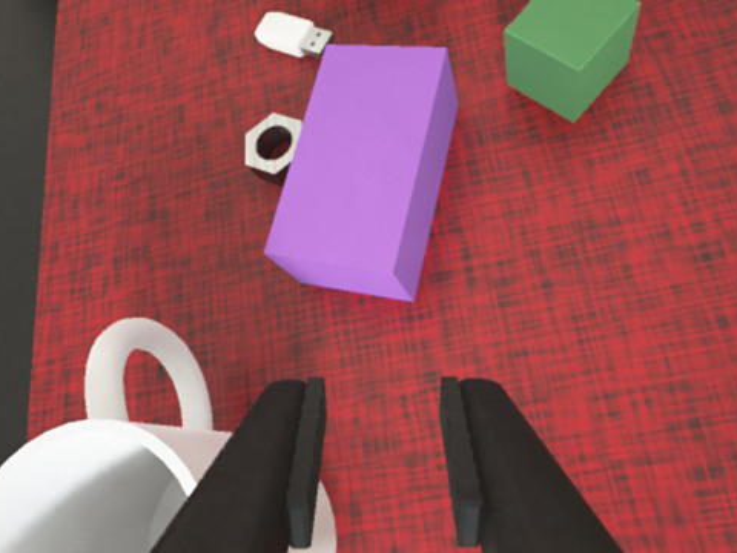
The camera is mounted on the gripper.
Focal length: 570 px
Input: So how far away from us is the block at column 367, row 171 in this picture?
[1] 0.332 m
[2] 0.197 m
Output: 2
Input: Which one is less deep in the scene, the USB stick at column 294, row 36 or the cube at column 568, row 49?
[1] the cube
[2] the USB stick
Output: 1
Input: Who's farther from the camera here, the nut at column 267, row 143 or the mug at column 109, row 473?
[1] the mug
[2] the nut
Output: 2
Input: Please determine whether point column 68, row 501 is closer to the camera than point column 396, row 389.
[1] No
[2] Yes
Output: 2
Input: How far away from the viewer does point column 535, row 128 sit?
[1] 0.324 m
[2] 0.224 m
Output: 2
Input: Estimate how far the mug at column 109, row 473 lies from the cube at column 568, row 49 in the physical scene.
[1] 0.206 m
[2] 0.940 m
[3] 0.440 m
Output: 1
Input: Could you estimate how far point column 300, row 83 is from the camera?
[1] 0.557 m
[2] 0.262 m
[3] 0.123 m
Output: 2
Input: From the camera, how far is point column 530, row 86?
[1] 0.221 m
[2] 0.149 m
Output: 1
